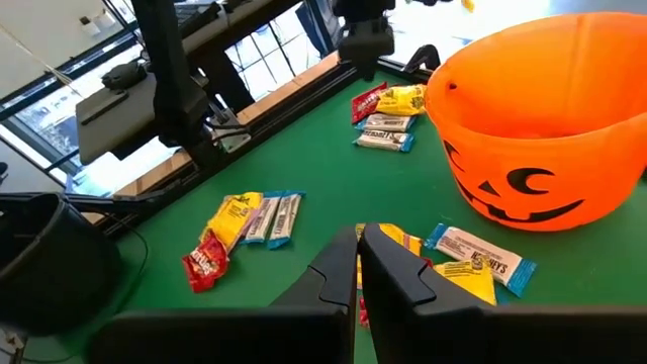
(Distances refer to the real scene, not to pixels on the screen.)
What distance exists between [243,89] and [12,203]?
0.585 m

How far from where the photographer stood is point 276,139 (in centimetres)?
60.9

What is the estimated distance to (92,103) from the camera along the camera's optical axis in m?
1.054

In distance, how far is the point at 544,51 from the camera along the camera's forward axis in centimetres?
31.3

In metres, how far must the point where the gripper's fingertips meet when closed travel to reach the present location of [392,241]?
0.022

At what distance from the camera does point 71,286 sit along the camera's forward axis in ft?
1.323

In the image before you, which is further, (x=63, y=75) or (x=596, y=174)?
(x=63, y=75)

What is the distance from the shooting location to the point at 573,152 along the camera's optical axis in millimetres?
206

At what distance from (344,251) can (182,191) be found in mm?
578

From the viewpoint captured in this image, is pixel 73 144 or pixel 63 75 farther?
pixel 73 144

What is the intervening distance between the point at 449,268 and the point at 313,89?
0.481 metres

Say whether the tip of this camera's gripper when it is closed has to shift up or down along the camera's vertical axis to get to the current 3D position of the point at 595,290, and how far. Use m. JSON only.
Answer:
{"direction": "down", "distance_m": 0.067}

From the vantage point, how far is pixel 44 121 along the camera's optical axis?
8.856 feet

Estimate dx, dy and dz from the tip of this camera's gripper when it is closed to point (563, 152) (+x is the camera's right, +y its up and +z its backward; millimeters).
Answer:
(139, 38, -98)

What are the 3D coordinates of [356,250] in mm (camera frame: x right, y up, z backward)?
(7, -17, -82)

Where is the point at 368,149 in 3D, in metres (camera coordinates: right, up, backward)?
(0.057, 0.049, -0.486)

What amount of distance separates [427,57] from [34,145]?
134.96 inches

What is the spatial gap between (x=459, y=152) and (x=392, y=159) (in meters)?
0.187

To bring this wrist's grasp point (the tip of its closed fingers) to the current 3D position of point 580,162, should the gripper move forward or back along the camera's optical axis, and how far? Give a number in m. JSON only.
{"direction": "forward", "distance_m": 0.104}

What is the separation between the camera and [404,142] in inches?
17.91

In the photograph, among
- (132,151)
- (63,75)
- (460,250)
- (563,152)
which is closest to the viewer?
(563,152)

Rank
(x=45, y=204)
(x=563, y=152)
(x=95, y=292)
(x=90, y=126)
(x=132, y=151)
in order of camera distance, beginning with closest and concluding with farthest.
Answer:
(x=563, y=152)
(x=95, y=292)
(x=45, y=204)
(x=132, y=151)
(x=90, y=126)

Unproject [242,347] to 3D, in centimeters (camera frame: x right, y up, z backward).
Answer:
(-0.9, -1.7, -3.4)

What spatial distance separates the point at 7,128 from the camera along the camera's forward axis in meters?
2.609

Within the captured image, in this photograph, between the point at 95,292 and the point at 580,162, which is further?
the point at 95,292

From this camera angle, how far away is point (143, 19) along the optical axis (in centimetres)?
40.8

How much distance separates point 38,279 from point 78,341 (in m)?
0.117
